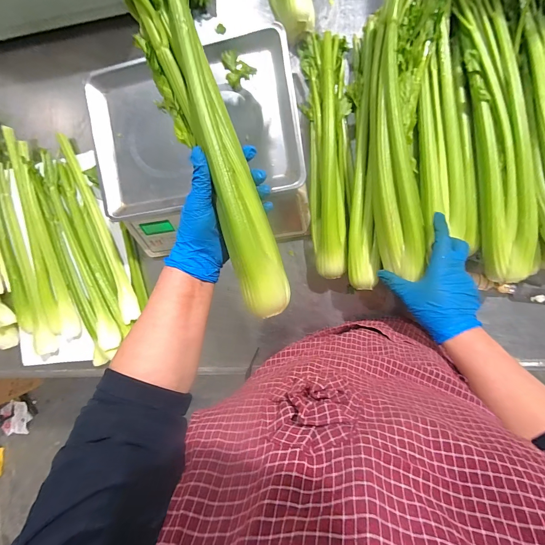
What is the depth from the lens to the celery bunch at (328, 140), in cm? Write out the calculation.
Opposite edges: (323, 31), (331, 279)
Actual size parallel to the image plane ≈ 42.3 cm
Apparent size = √((331 - 323)² + (279 - 31)²) = 248 px
Focal length ≈ 310 px
Distance = focal length · actual size / apparent size = 310 · 42.3 / 248 = 52.9 cm
